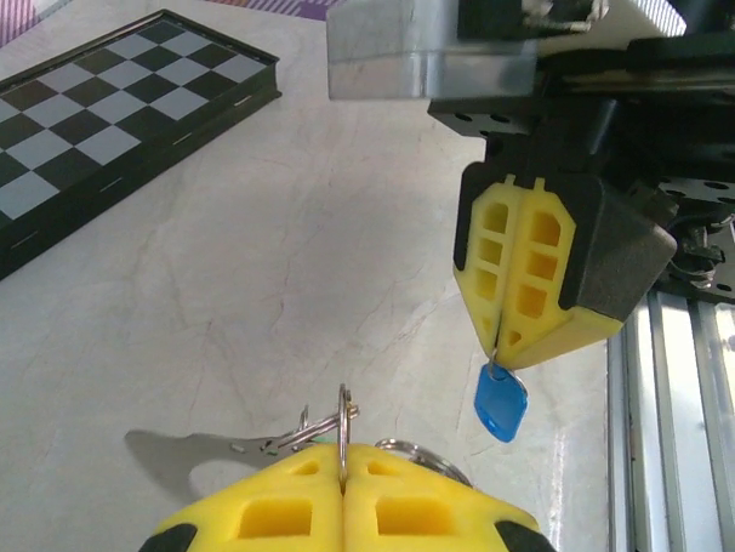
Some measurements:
forward reach from the jaw tips to the blue key: 67 mm
the blue key horizontal side vs hand: Right
